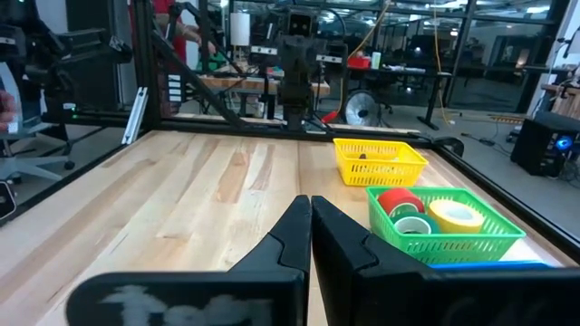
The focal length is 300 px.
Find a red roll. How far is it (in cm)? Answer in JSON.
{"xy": [397, 199], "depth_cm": 37.6}
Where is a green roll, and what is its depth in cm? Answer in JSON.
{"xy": [410, 226], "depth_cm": 36.9}
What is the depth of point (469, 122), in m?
4.64
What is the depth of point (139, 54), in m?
0.68
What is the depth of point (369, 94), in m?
3.40
